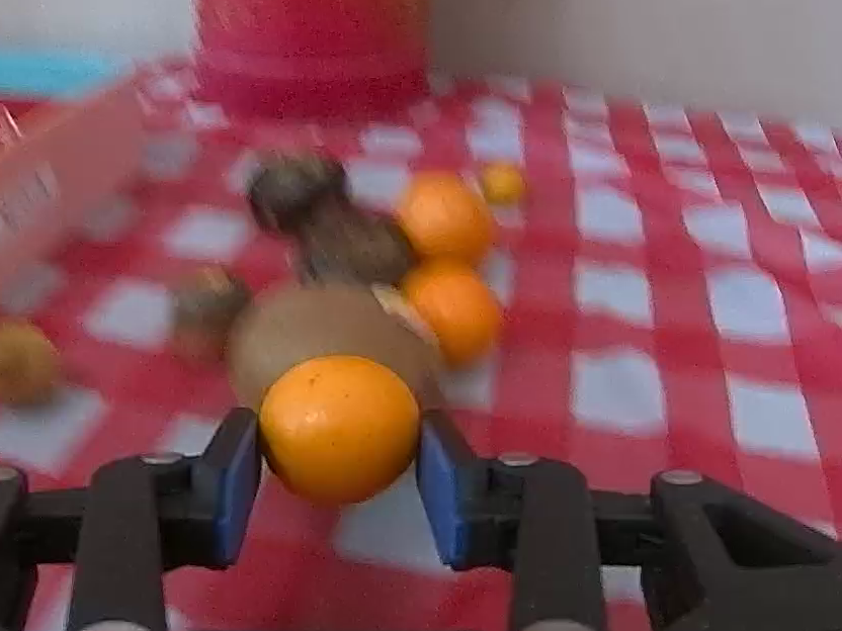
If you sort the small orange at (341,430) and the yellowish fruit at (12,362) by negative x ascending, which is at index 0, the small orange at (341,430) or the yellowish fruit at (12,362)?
the small orange
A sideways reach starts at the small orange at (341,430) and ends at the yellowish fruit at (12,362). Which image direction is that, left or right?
left
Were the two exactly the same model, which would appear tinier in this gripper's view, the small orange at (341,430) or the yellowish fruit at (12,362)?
the yellowish fruit
